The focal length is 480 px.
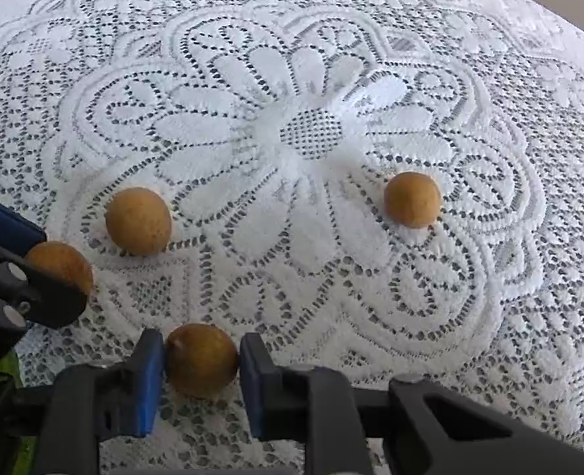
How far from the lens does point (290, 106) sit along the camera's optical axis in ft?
0.823

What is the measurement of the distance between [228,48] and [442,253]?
16.7cm

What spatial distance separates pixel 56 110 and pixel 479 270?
22.7 cm

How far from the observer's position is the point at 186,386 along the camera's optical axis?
14.3cm

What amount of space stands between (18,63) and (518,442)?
0.307m

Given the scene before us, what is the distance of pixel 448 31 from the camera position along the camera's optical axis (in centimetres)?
31.7

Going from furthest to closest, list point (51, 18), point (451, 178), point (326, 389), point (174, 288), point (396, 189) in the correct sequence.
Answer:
point (51, 18), point (451, 178), point (396, 189), point (174, 288), point (326, 389)

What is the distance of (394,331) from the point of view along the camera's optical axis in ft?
0.641

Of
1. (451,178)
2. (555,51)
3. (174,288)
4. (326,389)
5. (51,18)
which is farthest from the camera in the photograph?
(555,51)

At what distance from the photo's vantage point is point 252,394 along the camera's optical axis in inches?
4.35

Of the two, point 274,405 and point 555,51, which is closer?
point 274,405

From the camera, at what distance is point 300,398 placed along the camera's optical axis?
0.101m

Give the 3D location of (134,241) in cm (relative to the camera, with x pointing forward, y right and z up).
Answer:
(18.6, -6.1, -0.2)

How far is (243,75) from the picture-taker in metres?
0.262

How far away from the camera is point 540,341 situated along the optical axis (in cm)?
20.1

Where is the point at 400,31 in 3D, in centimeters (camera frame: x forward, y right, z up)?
(30.6, 7.7, 13.5)

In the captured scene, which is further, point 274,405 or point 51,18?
point 51,18

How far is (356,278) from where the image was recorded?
0.205 metres

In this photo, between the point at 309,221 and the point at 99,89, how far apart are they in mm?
136

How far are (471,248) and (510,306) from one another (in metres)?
0.033

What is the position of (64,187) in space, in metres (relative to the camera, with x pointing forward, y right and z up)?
(0.210, -0.104, 0.023)

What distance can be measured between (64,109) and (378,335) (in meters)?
0.193

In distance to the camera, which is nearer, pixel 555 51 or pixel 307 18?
pixel 307 18
